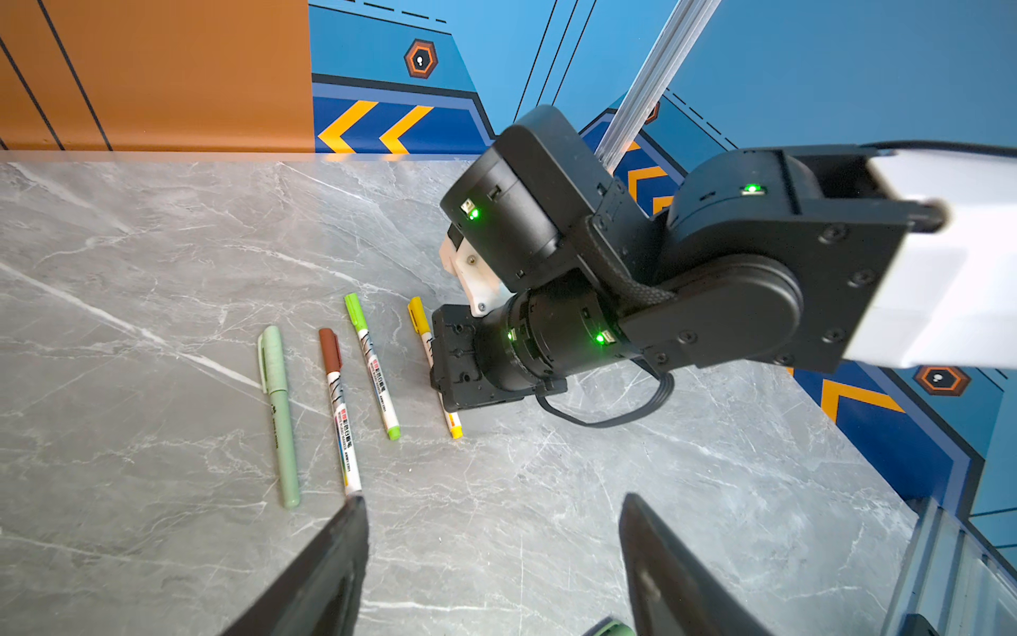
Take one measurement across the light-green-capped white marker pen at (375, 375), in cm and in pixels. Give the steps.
Actual size ≈ 13.8 cm
Opposite edges: (349, 294), (396, 439)
Size in the image = √((396 - 349)² + (439 - 294)²) = 152 px
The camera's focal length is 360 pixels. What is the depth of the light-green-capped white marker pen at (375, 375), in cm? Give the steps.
Distance from the camera = focal length × actual size / size in the image = 360 × 13.8 / 152 = 32.7 cm
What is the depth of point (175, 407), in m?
0.25
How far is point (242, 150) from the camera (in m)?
0.44
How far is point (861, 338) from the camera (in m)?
0.12
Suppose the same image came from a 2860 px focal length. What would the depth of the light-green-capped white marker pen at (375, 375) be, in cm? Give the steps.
Distance from the camera = focal length × actual size / size in the image = 2860 × 13.8 / 152 = 259.7 cm
